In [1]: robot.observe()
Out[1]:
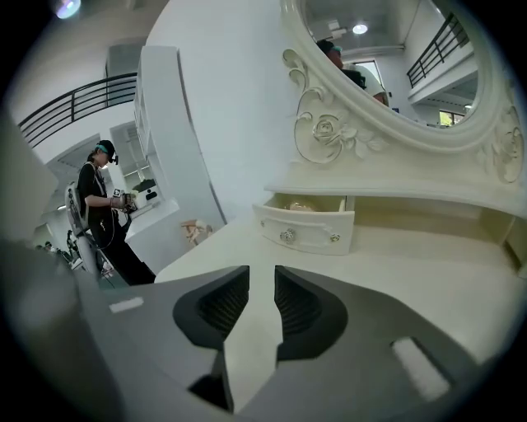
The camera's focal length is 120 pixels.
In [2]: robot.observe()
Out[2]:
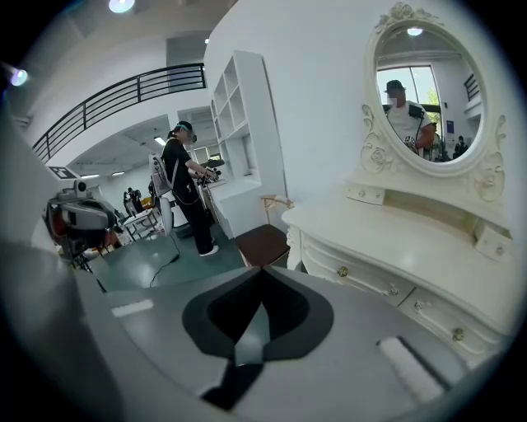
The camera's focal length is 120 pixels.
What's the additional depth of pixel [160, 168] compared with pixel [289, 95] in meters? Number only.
0.336
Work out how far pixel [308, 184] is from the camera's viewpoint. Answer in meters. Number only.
0.927
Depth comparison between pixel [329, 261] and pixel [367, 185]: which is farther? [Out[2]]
pixel [367, 185]
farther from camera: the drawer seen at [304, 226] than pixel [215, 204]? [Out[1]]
nope
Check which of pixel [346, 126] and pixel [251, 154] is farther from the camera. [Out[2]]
pixel [251, 154]
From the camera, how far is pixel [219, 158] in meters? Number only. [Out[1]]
0.638
